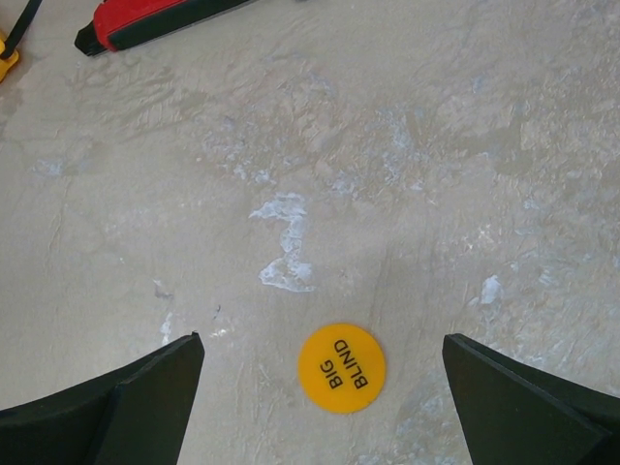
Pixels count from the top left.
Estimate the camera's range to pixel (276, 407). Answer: about 9.4 in
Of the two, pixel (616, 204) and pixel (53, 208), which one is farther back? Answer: pixel (53, 208)
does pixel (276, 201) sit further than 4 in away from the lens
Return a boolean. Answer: true
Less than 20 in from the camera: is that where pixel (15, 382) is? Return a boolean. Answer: true
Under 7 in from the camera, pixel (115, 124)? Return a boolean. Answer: false
